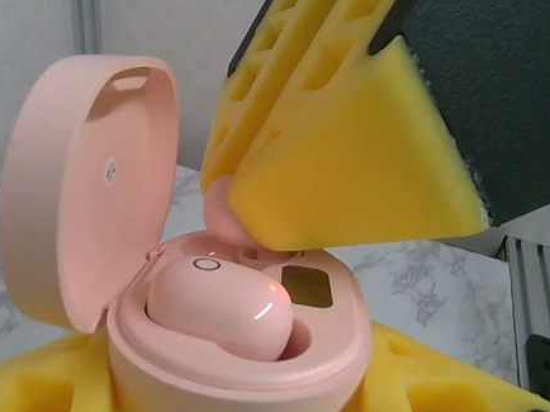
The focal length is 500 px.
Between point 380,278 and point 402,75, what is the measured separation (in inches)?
23.56

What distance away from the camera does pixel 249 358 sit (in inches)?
2.48

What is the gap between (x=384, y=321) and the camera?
580mm

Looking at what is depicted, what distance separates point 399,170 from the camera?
0.247 ft

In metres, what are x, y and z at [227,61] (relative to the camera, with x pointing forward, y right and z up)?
(0.785, -0.076, 0.230)

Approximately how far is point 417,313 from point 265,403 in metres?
0.576

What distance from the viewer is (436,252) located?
0.712 m

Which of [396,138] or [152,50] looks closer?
[396,138]

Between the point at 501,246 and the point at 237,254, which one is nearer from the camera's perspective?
the point at 237,254

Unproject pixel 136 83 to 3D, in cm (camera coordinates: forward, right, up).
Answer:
(8.4, -2.4, 2.1)

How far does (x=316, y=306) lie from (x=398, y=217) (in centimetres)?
1.9

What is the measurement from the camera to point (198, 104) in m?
0.840

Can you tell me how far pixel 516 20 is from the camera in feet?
0.242

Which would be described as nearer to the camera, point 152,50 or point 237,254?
point 237,254

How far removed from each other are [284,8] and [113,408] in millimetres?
92

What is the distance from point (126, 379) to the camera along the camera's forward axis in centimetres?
6.2

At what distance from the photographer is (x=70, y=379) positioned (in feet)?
0.211

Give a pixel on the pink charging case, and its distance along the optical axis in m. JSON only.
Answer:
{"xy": [237, 392], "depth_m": 0.058}
